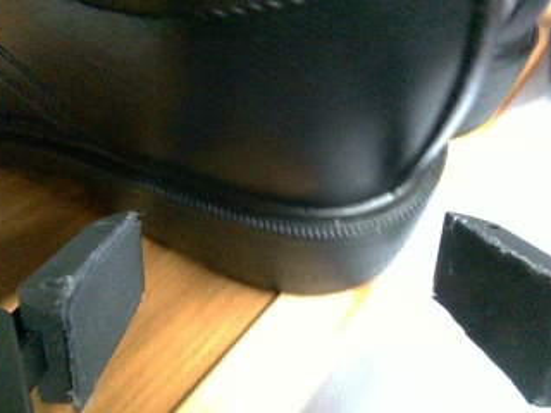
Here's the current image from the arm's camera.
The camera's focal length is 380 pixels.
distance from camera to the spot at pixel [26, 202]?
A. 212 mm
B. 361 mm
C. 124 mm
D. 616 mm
C.

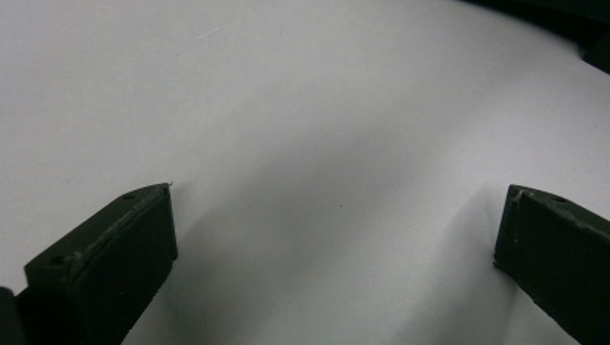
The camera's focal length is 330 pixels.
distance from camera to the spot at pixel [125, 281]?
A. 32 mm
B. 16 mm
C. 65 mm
C.

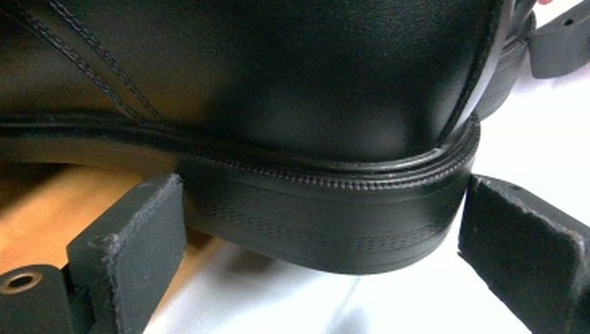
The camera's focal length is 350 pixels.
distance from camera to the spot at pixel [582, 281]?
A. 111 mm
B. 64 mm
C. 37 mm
B.

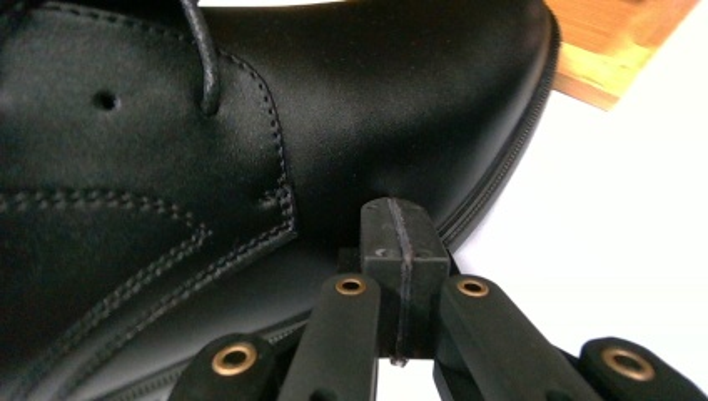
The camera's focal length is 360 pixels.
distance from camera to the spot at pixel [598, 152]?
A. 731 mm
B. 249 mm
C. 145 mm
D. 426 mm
C.

